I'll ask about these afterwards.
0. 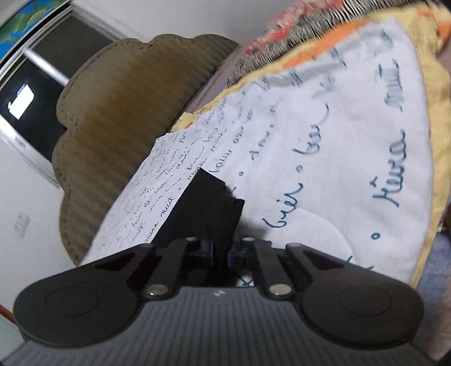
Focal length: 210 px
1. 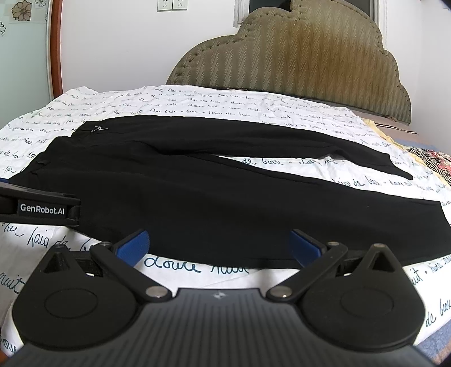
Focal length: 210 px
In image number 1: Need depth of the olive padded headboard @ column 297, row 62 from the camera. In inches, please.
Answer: Looks like 42.2 inches.
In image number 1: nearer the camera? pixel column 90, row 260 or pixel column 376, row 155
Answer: Pixel column 90, row 260.
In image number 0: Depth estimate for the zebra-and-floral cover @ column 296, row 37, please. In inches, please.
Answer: About 16.5 inches.
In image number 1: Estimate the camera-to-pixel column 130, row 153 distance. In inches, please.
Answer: Depth: 12.4 inches.
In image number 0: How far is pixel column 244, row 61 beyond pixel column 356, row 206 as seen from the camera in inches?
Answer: Pixel column 244, row 61 is 22.5 inches farther back.
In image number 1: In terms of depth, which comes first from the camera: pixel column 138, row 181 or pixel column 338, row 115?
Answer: Pretty sure it's pixel column 138, row 181.
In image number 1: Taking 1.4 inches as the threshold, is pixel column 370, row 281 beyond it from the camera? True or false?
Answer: True.
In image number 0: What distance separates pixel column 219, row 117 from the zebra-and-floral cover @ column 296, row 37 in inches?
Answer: About 12.8 inches.
